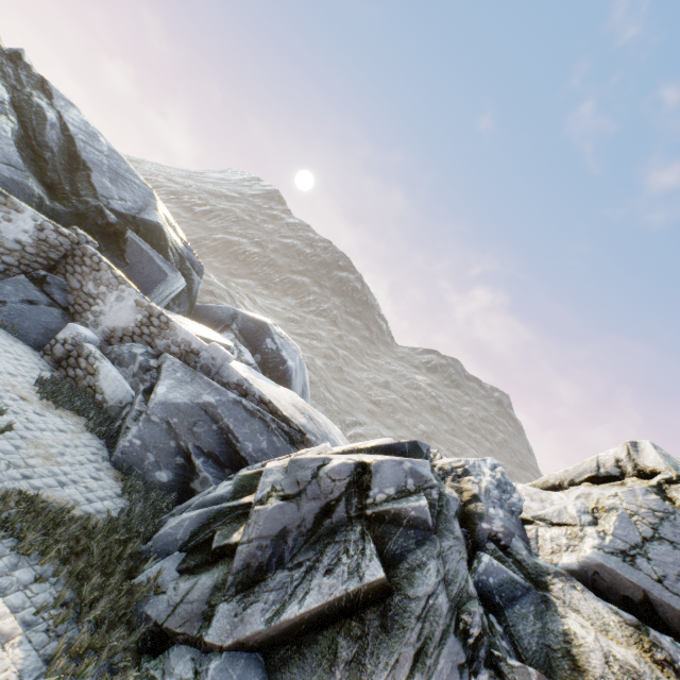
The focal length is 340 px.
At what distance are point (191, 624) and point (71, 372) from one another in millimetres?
7874

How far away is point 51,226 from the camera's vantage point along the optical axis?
1024 centimetres

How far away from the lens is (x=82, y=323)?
34.6ft

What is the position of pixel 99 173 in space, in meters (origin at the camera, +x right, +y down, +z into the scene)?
(-10.22, -7.06, 14.45)

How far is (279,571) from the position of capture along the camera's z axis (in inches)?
190

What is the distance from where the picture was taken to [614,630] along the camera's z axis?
3.86 m

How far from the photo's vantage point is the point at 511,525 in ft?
17.7

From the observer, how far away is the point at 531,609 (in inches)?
175

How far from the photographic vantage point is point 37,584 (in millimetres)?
4238

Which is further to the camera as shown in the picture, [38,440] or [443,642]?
[38,440]

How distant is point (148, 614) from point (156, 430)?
157 inches

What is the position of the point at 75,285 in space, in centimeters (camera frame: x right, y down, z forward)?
(-842, -175, 1084)

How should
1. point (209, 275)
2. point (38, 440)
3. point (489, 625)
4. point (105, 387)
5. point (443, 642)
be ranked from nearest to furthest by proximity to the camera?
point (443, 642)
point (489, 625)
point (38, 440)
point (105, 387)
point (209, 275)

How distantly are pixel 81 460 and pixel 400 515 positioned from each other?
20.8 ft

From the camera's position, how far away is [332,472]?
569 centimetres

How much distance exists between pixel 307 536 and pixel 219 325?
1702cm

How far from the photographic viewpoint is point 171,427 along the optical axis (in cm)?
811

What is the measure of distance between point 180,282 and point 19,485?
11928 mm

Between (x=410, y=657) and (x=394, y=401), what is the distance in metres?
59.9

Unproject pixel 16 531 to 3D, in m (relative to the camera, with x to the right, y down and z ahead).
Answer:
(-4.31, 2.56, 4.53)

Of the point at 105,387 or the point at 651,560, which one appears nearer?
the point at 651,560

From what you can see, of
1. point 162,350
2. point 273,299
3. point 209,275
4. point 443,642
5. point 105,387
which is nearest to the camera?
point 443,642

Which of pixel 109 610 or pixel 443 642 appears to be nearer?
pixel 443 642
